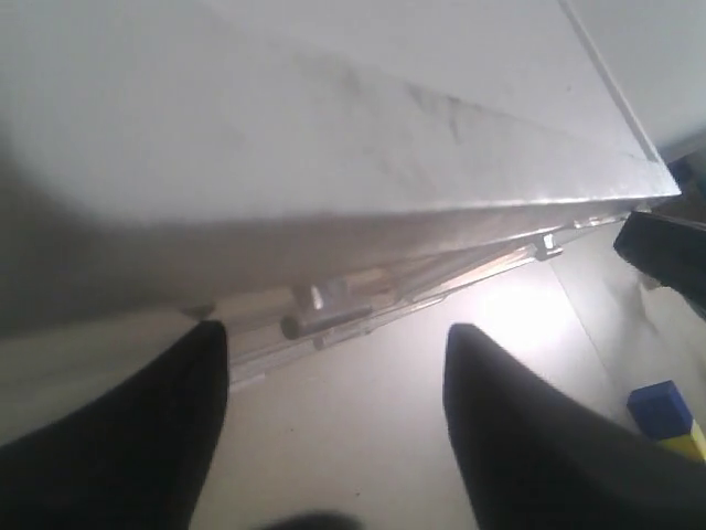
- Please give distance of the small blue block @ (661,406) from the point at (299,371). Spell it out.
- six hundred forty-seven millimetres
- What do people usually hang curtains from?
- a curtain rod
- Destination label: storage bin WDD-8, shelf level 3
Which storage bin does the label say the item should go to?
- The item should go to storage bin WDD-8.
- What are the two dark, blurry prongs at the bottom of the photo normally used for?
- gripping and picking things up
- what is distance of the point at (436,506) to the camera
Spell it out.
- three hundred ninety-five millimetres
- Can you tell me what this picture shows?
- It is a close view along the edge of a large pale grey or white object with metal-looking parts beneath it, over a pale surface, with dark gripper fingers in front and a few small colourful things at the right.
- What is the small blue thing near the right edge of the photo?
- It looks like a small blue block.
